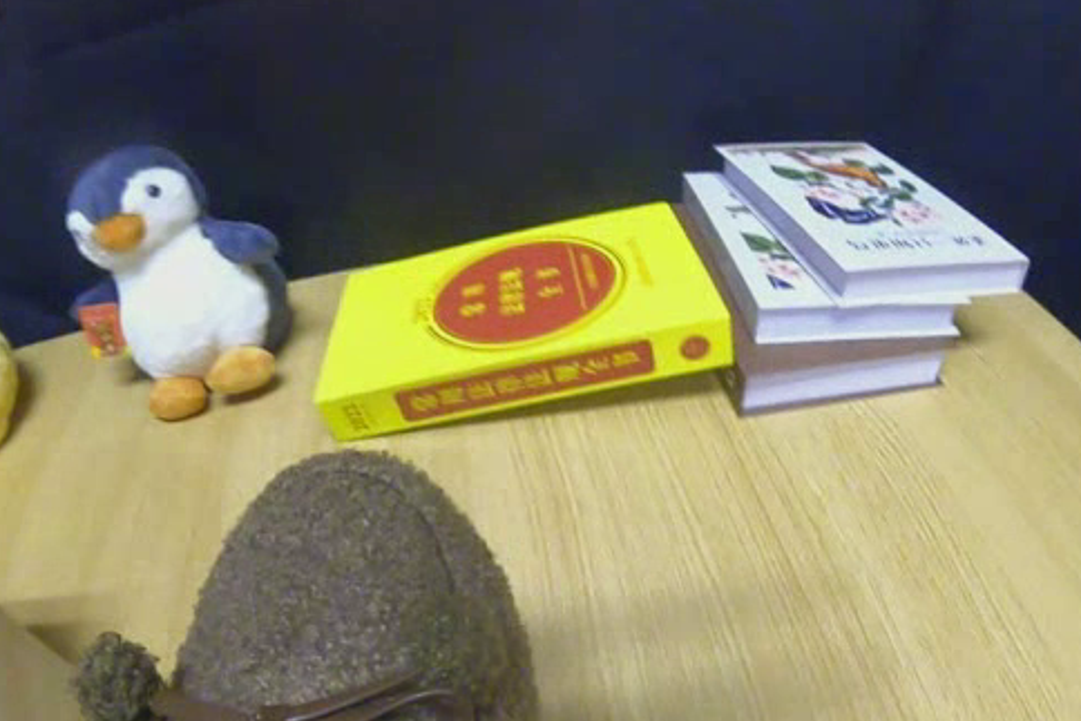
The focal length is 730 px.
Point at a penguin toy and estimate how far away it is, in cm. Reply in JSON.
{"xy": [197, 293], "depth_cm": 49.2}
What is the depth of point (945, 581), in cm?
33.2
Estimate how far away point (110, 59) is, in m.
0.532
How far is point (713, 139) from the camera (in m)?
0.607
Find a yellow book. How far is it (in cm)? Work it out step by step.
Position in the image: (566, 309)
Edges: (325, 356), (711, 280)
Span in the image = √((711 − 325)² + (356 − 280)²) = 393 px
Real span ≈ 26.4 cm
Depth = focal length × real span / span in the image = 730 × 26.4 / 393 = 49.0 cm
